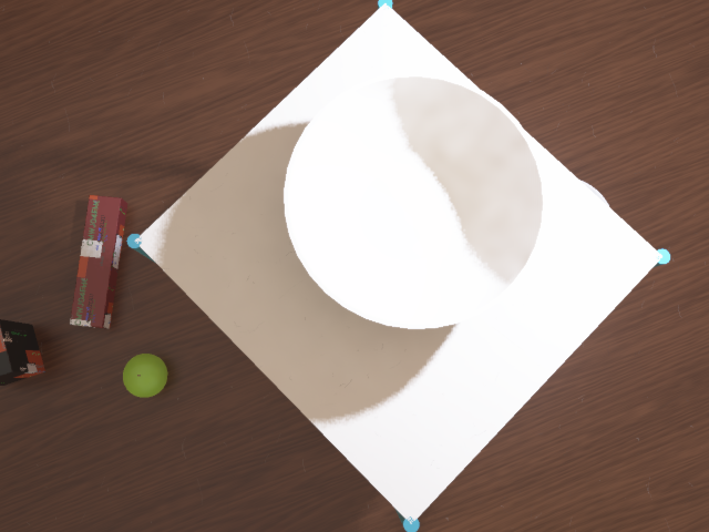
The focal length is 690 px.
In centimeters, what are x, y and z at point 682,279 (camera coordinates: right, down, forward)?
(51.3, 2.2, 110.0)

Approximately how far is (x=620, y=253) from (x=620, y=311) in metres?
0.596

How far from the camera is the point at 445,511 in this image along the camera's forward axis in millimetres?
1034

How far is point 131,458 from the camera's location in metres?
1.028

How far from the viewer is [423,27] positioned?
115.0cm

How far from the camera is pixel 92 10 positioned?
113.4 centimetres

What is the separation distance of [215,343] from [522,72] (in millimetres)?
662

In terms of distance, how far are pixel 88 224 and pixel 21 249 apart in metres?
0.127

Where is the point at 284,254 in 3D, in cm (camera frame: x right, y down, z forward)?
(-5.4, -0.9, 52.8)

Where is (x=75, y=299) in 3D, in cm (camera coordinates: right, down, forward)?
(-42.1, 5.1, 102.4)

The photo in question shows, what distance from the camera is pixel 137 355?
101.6 centimetres

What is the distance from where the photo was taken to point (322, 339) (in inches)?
20.43

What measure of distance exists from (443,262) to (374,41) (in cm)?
18.8

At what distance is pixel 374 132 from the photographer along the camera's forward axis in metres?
0.529

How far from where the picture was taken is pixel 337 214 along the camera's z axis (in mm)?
526

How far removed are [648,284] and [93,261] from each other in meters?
0.860

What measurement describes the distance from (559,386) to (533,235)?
0.642 meters

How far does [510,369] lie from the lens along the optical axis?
1.708ft
